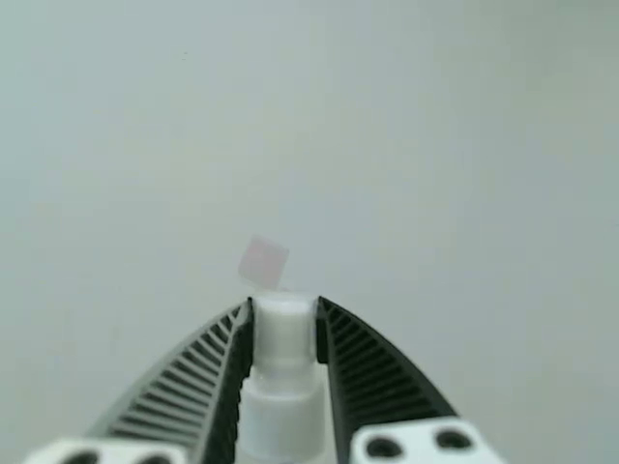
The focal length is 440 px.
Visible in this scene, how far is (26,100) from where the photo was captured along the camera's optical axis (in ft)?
1.43

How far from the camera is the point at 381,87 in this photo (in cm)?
56.7

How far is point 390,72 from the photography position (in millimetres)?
560

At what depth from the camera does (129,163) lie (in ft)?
1.57

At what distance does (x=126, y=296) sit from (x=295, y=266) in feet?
0.67

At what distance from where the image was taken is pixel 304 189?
22.65 inches

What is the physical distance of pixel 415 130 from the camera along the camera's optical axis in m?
0.58

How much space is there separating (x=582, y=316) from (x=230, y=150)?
1.841 feet

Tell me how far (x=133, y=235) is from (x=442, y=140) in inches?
15.88

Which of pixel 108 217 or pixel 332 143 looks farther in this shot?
pixel 332 143

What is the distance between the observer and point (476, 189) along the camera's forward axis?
0.59 metres

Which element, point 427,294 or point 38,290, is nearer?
point 38,290

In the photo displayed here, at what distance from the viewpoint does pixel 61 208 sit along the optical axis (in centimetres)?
44.8

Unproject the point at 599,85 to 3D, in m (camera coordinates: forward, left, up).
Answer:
(0.547, -0.366, 0.187)

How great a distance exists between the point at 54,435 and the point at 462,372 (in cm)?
52.4

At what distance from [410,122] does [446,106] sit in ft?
0.16

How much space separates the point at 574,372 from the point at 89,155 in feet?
2.39

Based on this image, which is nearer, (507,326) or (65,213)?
(65,213)

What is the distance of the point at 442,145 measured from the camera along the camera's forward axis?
582mm

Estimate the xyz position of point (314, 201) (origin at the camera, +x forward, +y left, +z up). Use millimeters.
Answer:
(582, -9, 44)

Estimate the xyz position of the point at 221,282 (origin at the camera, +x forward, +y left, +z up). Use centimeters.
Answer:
(52.7, 10.5, -5.8)
